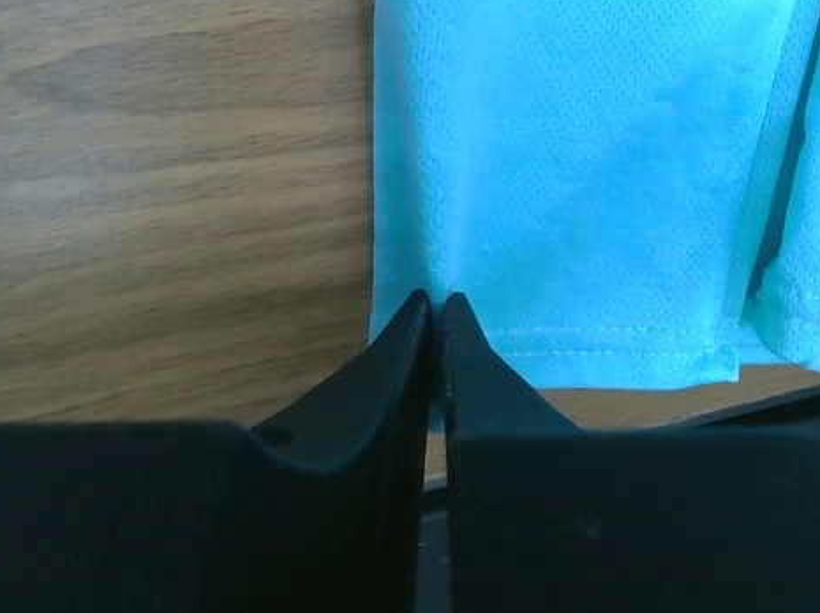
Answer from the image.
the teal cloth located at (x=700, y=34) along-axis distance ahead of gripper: 2 inches
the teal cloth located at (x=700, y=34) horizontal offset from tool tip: 2 inches right
